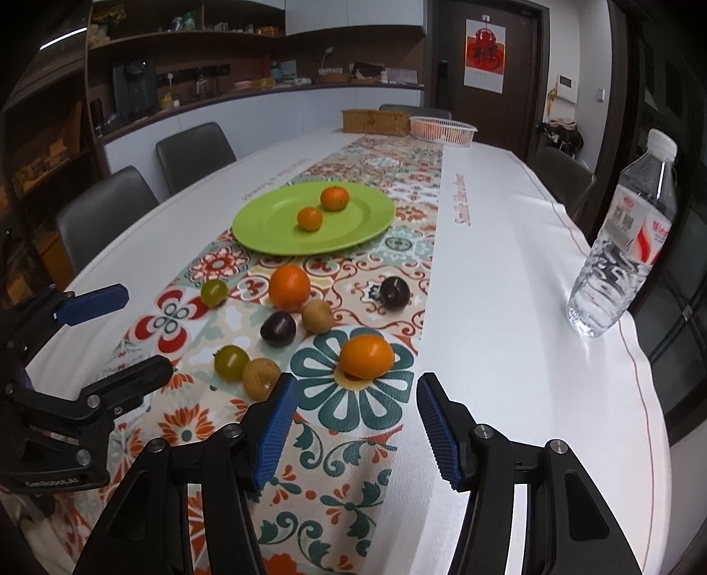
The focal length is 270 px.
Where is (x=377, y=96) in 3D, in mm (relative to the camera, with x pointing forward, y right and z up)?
(1509, 136, 1469)

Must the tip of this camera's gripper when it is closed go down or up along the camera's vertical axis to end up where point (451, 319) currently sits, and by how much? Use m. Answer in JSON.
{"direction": "up", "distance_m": 0.023}

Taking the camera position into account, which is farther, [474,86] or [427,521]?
[474,86]

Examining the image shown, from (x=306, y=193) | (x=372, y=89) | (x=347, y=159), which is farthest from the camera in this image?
(x=372, y=89)

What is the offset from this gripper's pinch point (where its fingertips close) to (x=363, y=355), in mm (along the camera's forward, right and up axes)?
(50, 2, 3)

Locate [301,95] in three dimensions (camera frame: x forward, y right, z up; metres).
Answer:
(1.576, -0.427, 1.575)

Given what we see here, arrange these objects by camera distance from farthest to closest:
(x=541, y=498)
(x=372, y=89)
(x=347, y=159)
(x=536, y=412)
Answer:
(x=372, y=89) > (x=347, y=159) > (x=536, y=412) > (x=541, y=498)

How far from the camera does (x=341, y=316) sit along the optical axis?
0.782ft

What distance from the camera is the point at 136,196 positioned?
64.3 cm

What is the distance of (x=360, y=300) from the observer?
0.826 ft

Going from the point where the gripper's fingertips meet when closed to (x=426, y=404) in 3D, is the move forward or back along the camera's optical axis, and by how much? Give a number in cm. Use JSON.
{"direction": "back", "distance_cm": 2.3}

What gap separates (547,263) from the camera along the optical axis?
305mm

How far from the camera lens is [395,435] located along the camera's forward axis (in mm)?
163

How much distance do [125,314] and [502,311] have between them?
0.420 m

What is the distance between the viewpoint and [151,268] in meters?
0.301

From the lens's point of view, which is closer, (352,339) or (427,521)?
(427,521)

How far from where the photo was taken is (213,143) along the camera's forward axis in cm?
94.8

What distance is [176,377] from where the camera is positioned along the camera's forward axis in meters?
0.186

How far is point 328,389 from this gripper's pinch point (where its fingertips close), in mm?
66

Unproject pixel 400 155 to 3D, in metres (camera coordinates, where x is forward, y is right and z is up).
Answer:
(0.644, 0.113, 0.396)

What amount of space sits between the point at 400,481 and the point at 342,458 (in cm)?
3.9

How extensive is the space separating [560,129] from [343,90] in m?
1.611

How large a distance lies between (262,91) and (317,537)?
6.232 ft

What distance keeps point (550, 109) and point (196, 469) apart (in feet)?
8.296

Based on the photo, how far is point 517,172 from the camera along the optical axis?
2.083 ft

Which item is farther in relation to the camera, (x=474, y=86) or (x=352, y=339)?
(x=474, y=86)

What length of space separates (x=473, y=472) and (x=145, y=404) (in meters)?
0.237
